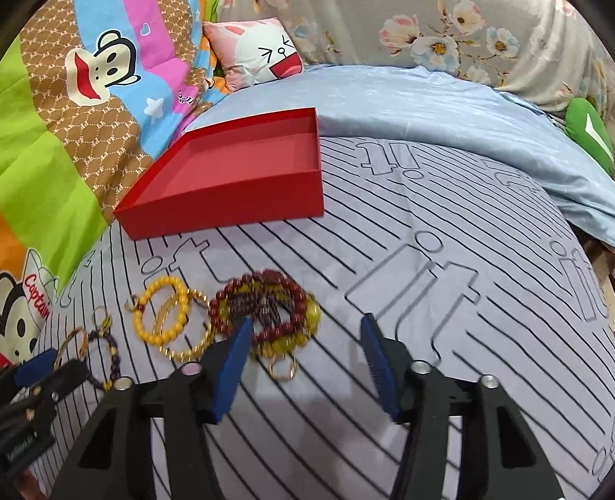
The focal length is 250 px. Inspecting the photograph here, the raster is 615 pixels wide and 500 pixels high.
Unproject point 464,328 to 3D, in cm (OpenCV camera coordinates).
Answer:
(10.8, 5.2, 13.8)

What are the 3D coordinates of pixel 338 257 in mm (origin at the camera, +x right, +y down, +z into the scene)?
(25, 6, 196)

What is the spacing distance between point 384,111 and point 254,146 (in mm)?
237

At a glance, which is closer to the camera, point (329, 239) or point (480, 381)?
point (480, 381)

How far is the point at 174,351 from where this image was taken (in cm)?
15.3

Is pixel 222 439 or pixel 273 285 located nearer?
pixel 222 439

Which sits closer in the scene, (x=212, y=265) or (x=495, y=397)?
(x=495, y=397)

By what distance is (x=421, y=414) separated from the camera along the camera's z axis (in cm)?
5.3

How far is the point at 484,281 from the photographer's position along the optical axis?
0.160 m

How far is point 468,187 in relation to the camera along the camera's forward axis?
0.819 feet

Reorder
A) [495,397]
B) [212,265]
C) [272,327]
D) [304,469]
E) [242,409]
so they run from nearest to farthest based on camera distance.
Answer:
[495,397] → [304,469] → [242,409] → [272,327] → [212,265]

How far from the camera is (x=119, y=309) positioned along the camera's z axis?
18.3 centimetres

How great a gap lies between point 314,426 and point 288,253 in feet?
0.442

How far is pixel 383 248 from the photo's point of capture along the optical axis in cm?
19.7

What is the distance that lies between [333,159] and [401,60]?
3.092ft

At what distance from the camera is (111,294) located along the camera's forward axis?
196 millimetres

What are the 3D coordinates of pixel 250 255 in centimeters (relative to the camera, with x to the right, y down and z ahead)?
(-4.9, 0.4, 20.9)

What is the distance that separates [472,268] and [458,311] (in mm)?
46

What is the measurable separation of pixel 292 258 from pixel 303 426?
0.127 meters

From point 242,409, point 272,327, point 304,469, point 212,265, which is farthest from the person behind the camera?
point 212,265

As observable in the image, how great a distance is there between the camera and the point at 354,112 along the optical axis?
375 millimetres

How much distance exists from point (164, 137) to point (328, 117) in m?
0.323

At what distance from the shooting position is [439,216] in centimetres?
21.8
